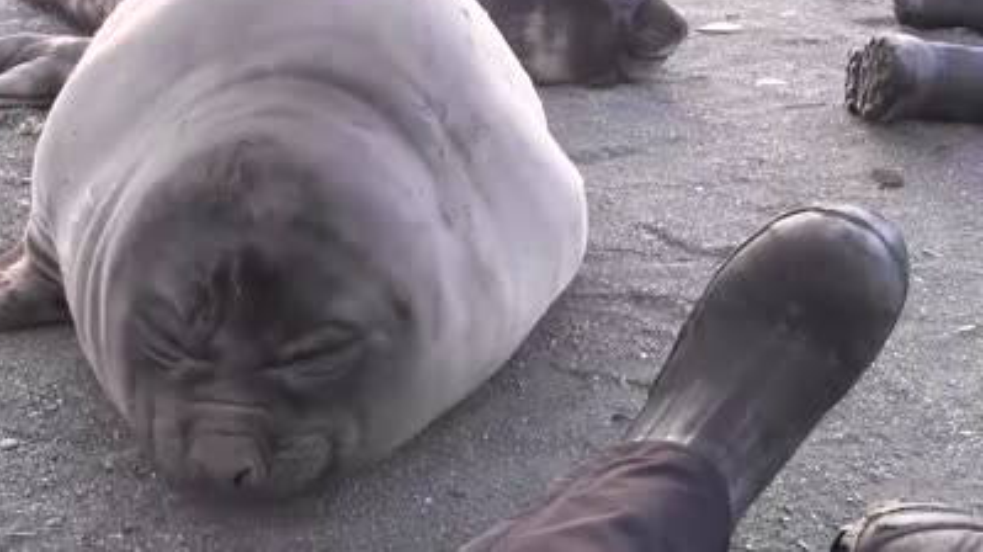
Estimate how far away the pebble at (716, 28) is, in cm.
459.0
